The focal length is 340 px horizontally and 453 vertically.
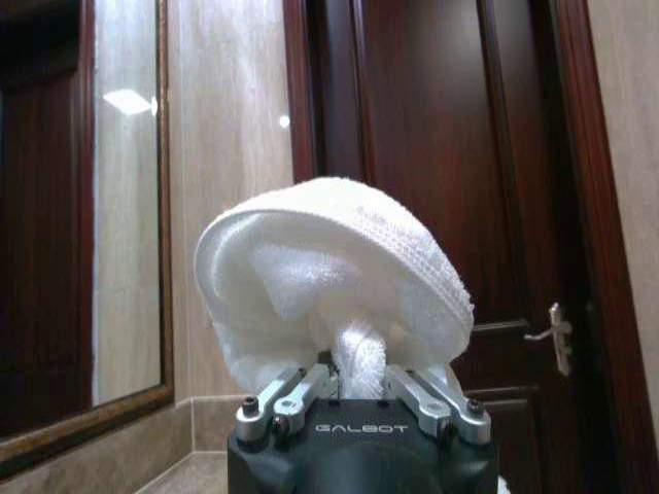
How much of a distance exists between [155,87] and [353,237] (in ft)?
3.42

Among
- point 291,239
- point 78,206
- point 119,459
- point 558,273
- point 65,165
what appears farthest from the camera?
point 65,165

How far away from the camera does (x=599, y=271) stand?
812mm

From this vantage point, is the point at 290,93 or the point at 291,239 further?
the point at 290,93

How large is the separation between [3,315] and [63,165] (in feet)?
1.71

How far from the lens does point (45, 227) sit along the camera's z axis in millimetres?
1358

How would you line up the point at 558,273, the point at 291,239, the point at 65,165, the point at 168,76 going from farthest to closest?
the point at 65,165
the point at 168,76
the point at 558,273
the point at 291,239

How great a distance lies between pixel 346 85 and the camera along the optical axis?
1.12 meters

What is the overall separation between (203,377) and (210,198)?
43.3 cm

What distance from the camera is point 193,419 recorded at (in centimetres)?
102.7

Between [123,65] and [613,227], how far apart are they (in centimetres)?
159.1

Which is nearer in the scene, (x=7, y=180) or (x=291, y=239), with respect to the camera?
(x=291, y=239)

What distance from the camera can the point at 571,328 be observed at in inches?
35.57

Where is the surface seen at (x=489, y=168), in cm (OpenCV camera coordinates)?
(46.7, -18.4, 99.7)

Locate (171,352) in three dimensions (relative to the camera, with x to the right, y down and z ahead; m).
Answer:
(-0.462, 0.219, 0.951)

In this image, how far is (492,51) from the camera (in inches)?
40.06

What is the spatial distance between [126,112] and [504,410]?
57.17 inches

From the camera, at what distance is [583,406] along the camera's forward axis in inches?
34.75

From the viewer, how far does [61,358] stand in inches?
50.33

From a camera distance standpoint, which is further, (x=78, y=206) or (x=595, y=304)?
(x=78, y=206)

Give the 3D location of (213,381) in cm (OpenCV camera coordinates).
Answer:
(-37.2, 30.5, 103.6)

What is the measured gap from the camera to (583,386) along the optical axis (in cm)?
88.1

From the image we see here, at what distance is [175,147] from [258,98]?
0.31m
